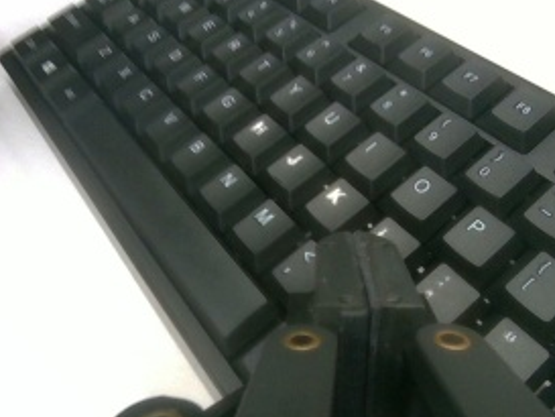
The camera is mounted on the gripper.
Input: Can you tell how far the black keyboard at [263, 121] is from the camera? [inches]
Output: 5.5 inches.
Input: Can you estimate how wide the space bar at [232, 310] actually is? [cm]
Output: 1.6 centimeters.
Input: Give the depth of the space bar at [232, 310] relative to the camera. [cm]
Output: 11.2 centimeters.
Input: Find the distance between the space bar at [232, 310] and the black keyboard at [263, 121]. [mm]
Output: 62 millimeters.
